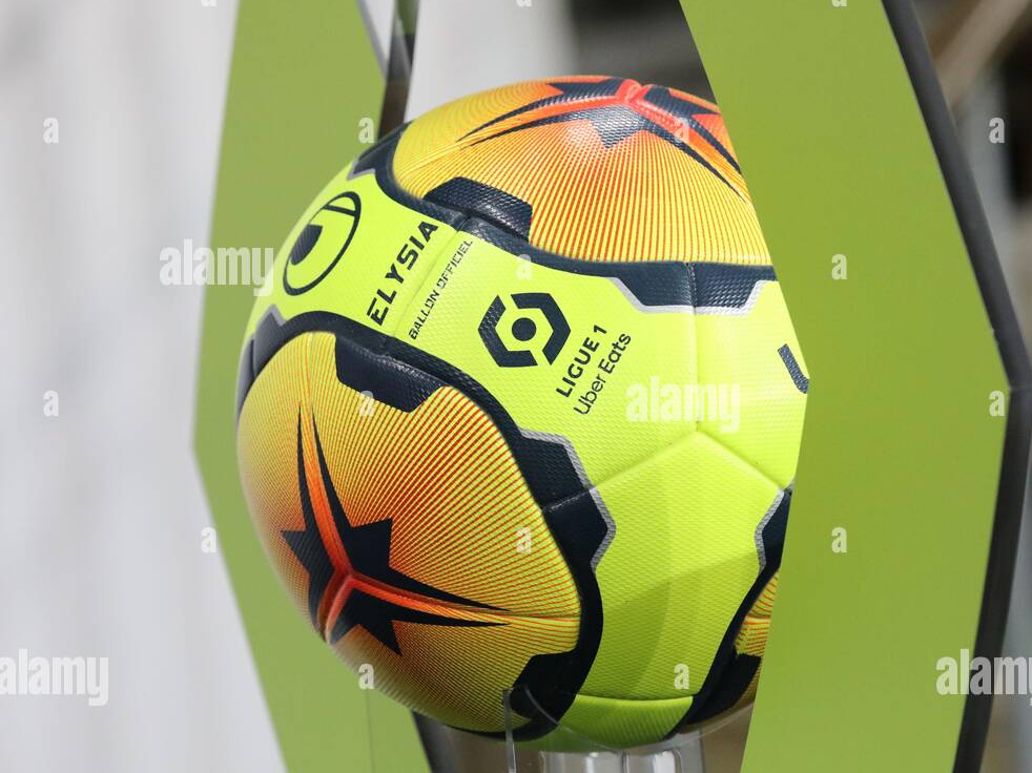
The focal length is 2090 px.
Question: Jaw opening for the ligue 1 logo at x=523, y=330? [millimetres] Tell me briefly.
Answer: Just about 28 millimeters.

Question: I'm curious how wide the soccer ball is. [millimetres] Tell me briefly.
Answer: Roughly 219 millimeters.

Question: The uhlsport logo at x=322, y=243 — how long is it? [millimetres] Answer in a sentence.
Answer: It's 41 millimeters long.

